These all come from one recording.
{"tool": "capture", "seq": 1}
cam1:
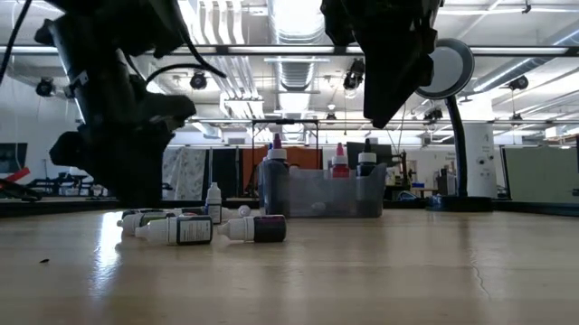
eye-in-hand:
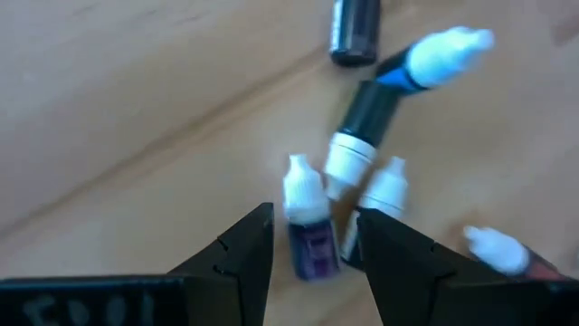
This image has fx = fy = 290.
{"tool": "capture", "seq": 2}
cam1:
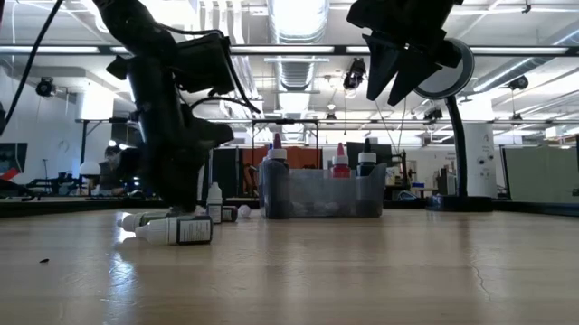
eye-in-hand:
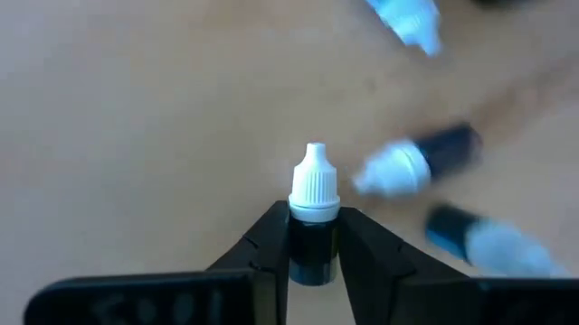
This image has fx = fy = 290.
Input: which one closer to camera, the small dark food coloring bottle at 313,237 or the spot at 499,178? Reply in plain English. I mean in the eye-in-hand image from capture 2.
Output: Comparing the small dark food coloring bottle at 313,237 and the spot at 499,178, the smaller distance from the camera belongs to the small dark food coloring bottle at 313,237.
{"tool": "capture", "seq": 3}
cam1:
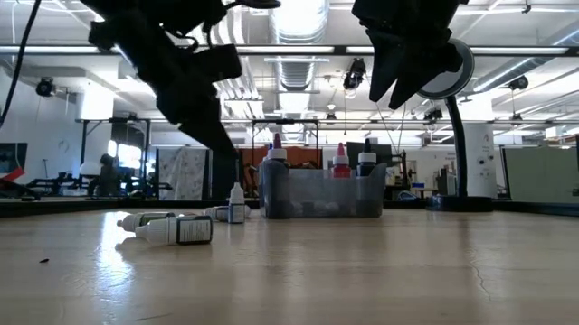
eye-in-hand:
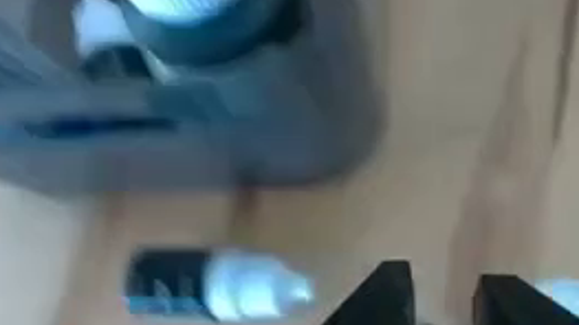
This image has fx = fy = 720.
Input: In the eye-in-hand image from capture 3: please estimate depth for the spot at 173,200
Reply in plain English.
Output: By my estimate, the spot at 173,200 is 20.6 centimeters from the camera.
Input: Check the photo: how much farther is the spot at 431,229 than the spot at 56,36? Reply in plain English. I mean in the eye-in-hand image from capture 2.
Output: Along the optical axis, the spot at 431,229 is offset behind the spot at 56,36 by 3.1 centimeters.
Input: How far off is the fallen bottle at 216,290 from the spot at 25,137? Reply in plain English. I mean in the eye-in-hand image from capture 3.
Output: The direct distance between the spot at 25,137 and the fallen bottle at 216,290 works out to 6.0 centimeters.
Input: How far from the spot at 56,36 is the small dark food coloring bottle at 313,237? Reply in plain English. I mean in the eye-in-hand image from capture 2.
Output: A string stretched from the small dark food coloring bottle at 313,237 to the spot at 56,36 would measure 8.7 centimeters.
